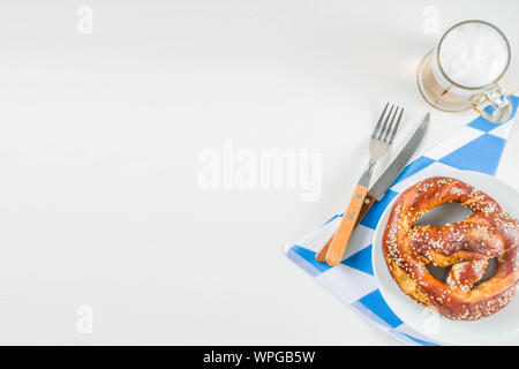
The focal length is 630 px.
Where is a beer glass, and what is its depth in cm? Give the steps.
Location: (467, 70)
Endpoints: (467, 108), (468, 21)
Size in pixels = √((468 − 467)² + (108 − 21)²) = 87 px
True size ≈ 9.8 cm
Depth = focal length × true size / size in pixels = 630 × 9.8 / 87 = 71.0 cm
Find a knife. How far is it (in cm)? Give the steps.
Location: (386, 178)
Endpoints: (320, 261), (429, 113)
Size in pixels = √((429 − 320)² + (261 − 113)²) = 184 px
True size ≈ 21.7 cm
Depth = focal length × true size / size in pixels = 630 × 21.7 / 184 = 74.3 cm
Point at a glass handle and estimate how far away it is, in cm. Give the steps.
Location: (493, 104)
Endpoints: (472, 96), (511, 113)
Size in pixels = √((511 − 472)² + (113 − 96)²) = 43 px
True size ≈ 4.9 cm
Depth = focal length × true size / size in pixels = 630 × 4.9 / 43 = 71.8 cm
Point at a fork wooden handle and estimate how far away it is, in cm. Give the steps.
Location: (346, 226)
Endpoints: (330, 264), (362, 186)
Size in pixels = √((362 − 330)² + (264 − 186)²) = 84 px
True size ≈ 9.9 cm
Depth = focal length × true size / size in pixels = 630 × 9.9 / 84 = 74.2 cm
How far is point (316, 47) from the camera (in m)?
0.77
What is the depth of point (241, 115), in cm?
77.8
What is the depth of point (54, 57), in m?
0.78
